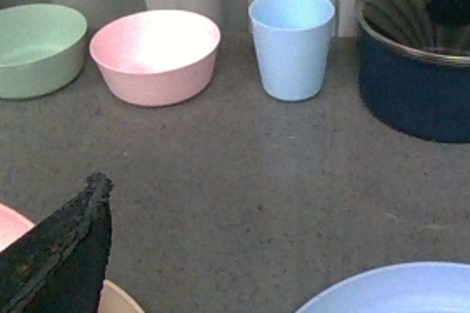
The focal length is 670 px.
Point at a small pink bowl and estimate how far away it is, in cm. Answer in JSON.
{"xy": [155, 57], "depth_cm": 64.8}
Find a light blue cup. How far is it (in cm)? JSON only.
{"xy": [289, 34], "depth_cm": 55.3}
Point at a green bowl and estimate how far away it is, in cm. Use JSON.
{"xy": [22, 67], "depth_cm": 57.4}
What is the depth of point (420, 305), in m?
0.39
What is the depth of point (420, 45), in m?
0.52
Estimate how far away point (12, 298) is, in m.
0.07
